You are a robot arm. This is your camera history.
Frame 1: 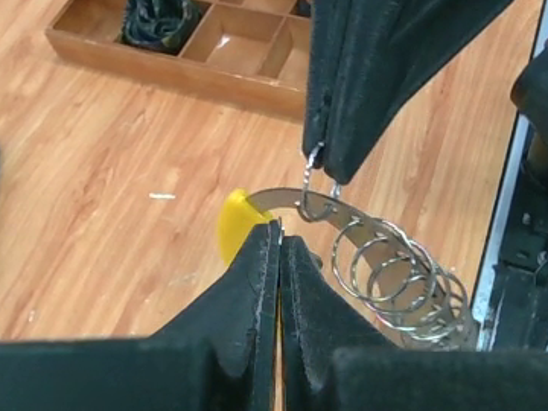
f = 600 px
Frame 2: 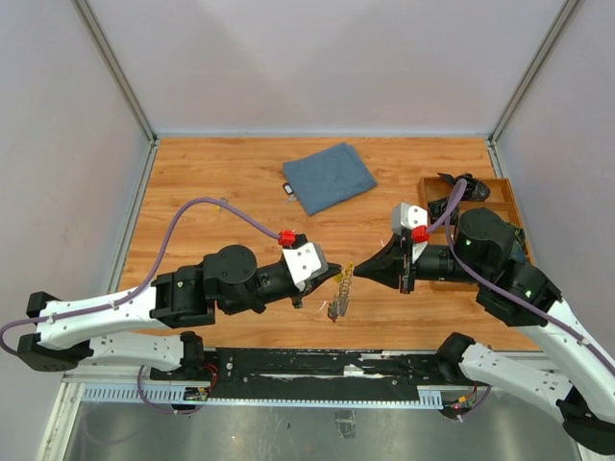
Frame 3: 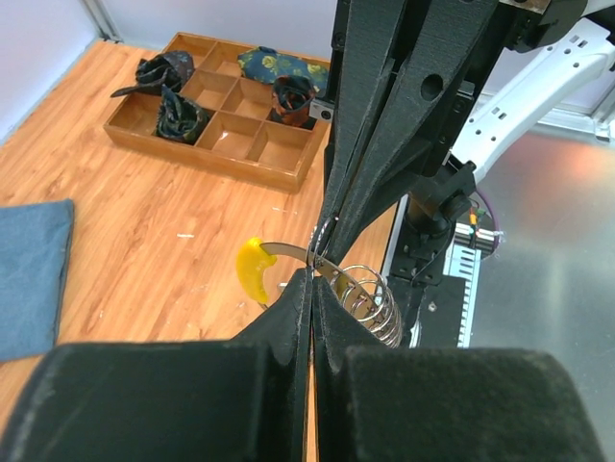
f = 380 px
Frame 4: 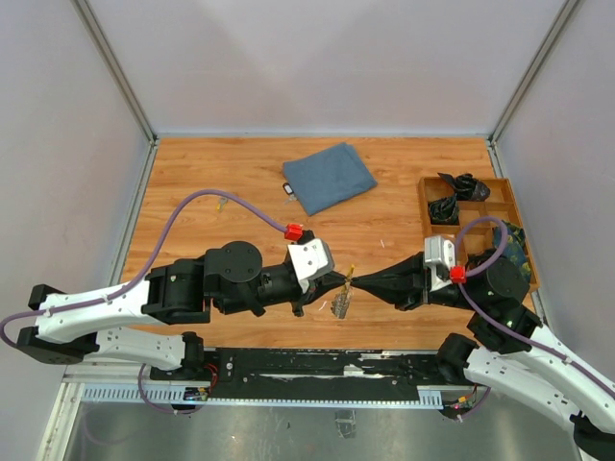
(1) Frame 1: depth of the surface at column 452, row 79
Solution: About 59.1 cm.
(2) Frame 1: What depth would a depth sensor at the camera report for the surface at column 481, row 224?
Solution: About 51.2 cm.
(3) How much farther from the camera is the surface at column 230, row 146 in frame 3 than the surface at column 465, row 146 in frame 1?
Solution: 9.7 cm.
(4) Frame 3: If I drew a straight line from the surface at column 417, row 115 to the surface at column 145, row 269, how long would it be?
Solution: About 50.4 cm.
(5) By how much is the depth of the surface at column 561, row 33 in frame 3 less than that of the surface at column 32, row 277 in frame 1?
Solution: 29.8 cm.
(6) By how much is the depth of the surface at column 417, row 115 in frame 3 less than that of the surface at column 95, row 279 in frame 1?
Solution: 39.9 cm.
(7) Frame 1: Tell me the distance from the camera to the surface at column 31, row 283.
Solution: About 55.1 cm.
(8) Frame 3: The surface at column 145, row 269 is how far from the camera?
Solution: About 54.7 cm.
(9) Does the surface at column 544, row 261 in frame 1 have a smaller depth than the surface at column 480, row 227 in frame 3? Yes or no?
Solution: Yes.
